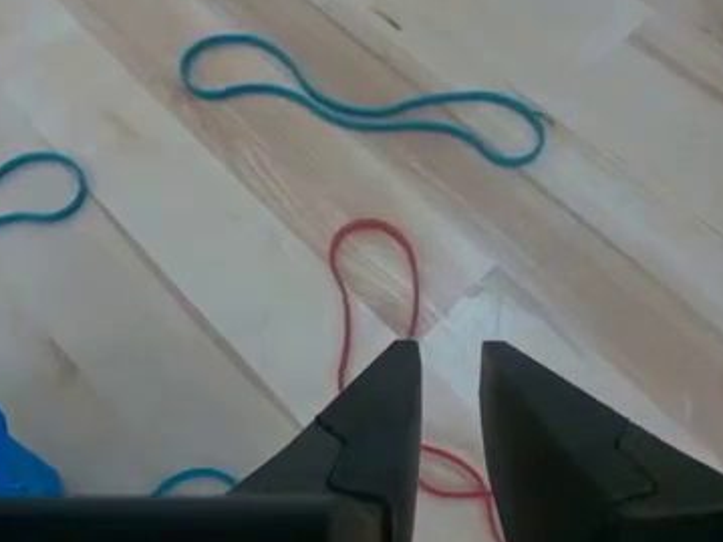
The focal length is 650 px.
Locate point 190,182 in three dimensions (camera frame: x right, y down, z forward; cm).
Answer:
(-6.6, -3.4, 25.5)

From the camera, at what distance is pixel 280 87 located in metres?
0.267

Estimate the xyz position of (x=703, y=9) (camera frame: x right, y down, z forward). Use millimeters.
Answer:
(145, -111, 265)

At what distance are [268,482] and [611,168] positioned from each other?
217 mm

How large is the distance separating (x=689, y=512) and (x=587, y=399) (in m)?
0.035

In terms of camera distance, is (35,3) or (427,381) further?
(35,3)

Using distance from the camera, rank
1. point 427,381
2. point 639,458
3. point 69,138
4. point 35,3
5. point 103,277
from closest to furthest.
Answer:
point 639,458, point 427,381, point 103,277, point 69,138, point 35,3

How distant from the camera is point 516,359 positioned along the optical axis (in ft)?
0.319

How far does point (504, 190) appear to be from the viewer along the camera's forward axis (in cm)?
24.4

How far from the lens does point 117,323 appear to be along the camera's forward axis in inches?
9.37

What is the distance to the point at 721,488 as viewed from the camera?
0.060 meters

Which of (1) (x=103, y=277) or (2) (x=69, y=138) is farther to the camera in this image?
(2) (x=69, y=138)

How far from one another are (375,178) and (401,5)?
0.084 metres

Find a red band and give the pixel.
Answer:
[371, 289]

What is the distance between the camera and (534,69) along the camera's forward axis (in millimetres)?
261

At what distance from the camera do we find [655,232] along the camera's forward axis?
9.21 inches

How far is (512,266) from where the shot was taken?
23.4cm

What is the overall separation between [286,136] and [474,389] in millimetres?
122
